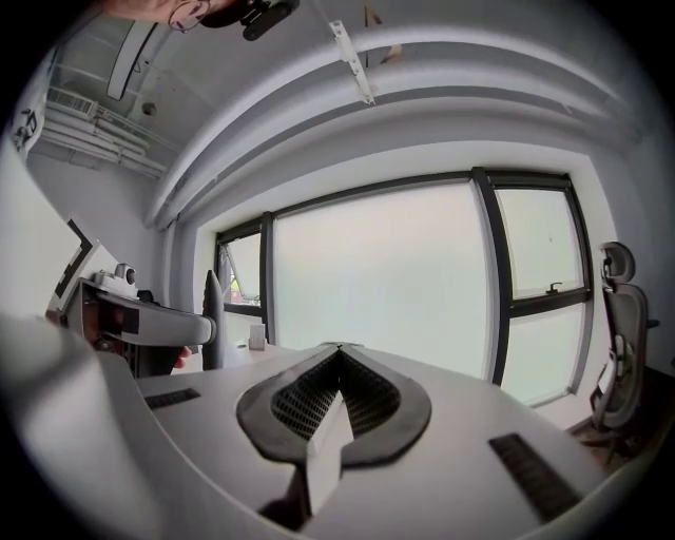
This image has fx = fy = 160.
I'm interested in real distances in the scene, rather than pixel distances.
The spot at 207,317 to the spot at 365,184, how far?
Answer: About 1.15 m
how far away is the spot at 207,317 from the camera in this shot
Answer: About 0.12 m
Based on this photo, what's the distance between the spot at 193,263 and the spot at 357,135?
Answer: About 1.97 m
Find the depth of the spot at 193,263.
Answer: About 1.40 m
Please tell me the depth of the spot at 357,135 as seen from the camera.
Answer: About 0.77 m
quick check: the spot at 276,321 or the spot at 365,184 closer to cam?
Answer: The spot at 365,184
